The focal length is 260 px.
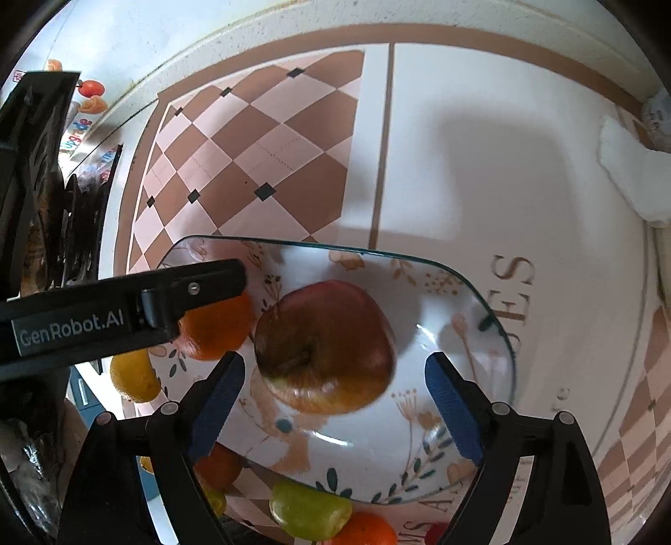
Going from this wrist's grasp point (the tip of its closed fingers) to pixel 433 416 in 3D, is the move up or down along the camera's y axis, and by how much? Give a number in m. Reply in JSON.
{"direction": "down", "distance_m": 0.042}

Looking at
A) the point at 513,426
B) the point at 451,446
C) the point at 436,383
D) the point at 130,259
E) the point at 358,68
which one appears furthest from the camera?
the point at 130,259

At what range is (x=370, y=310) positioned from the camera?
10.2cm

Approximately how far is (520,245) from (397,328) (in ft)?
0.294

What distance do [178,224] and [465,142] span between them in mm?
244

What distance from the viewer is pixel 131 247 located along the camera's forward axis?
0.789 ft

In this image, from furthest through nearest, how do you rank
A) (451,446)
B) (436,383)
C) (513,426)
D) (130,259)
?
1. (130,259)
2. (451,446)
3. (436,383)
4. (513,426)

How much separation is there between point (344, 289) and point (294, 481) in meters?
0.146

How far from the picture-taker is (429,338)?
133 millimetres

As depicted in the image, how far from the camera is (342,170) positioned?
157 mm

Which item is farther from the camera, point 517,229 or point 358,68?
point 358,68

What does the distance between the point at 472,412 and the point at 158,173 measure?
1.093 feet

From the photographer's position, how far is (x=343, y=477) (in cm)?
13.7

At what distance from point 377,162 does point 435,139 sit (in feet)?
0.136

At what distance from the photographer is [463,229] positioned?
0.134 metres

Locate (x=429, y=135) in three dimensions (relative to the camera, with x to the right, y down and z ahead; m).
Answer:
(0.061, -0.095, 0.138)

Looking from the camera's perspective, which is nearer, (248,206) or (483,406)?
(483,406)

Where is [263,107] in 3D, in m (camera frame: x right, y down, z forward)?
(-0.060, -0.152, 0.177)

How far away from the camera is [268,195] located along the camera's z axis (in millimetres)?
174

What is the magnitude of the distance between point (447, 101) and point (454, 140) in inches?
1.34

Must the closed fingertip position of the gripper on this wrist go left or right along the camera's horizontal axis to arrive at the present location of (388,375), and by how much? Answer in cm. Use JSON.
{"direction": "right", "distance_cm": 2.2}

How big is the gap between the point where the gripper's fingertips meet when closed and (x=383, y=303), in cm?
3.8

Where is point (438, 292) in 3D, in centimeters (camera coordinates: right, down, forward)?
(5.1, 0.4, 12.0)

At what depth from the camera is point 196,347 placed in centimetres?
13.4

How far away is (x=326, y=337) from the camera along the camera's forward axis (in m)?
0.095

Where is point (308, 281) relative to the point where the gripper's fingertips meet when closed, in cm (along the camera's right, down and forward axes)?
(-1.6, -3.9, 2.0)

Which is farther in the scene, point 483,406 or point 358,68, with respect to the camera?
point 358,68
